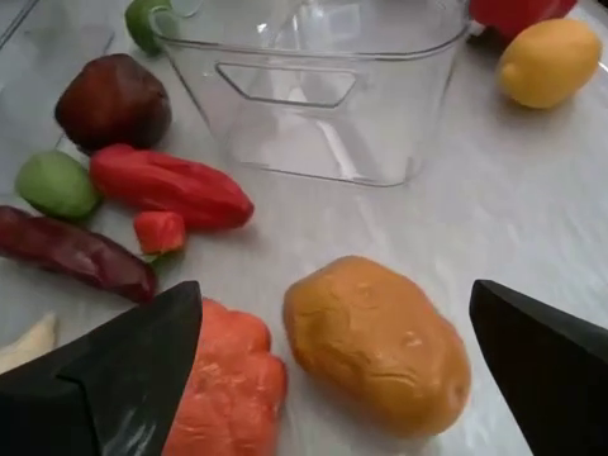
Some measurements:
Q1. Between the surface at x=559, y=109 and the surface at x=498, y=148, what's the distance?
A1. My estimate is 61 millimetres.

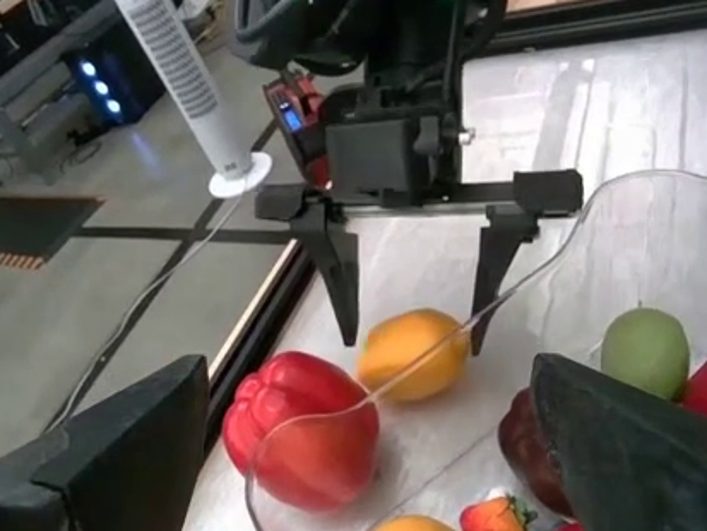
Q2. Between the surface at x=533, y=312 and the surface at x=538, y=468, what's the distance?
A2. My estimate is 148 millimetres.

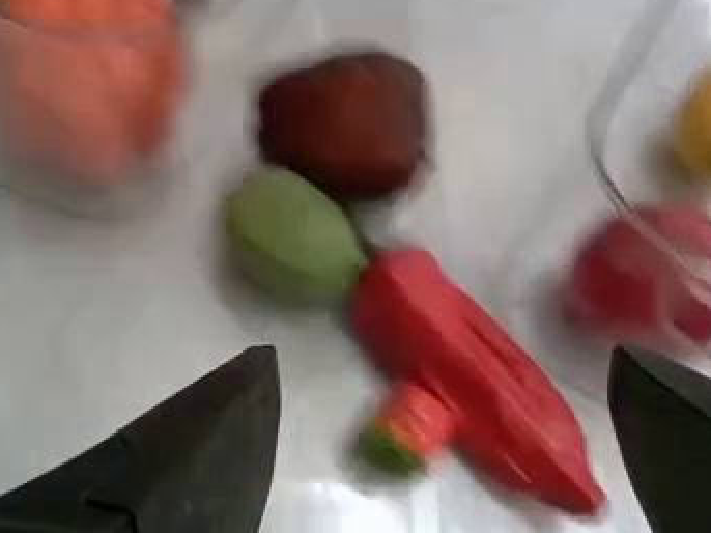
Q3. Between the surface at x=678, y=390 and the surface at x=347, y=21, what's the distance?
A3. My estimate is 319 millimetres.

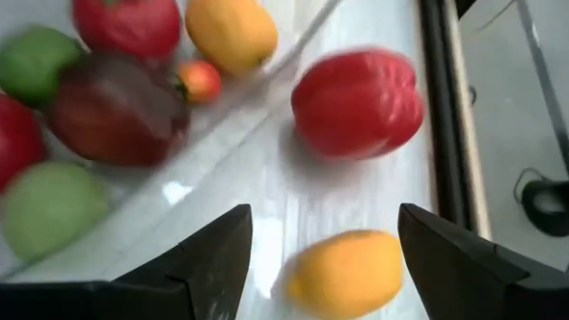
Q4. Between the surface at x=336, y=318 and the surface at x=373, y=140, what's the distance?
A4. My estimate is 104 millimetres.

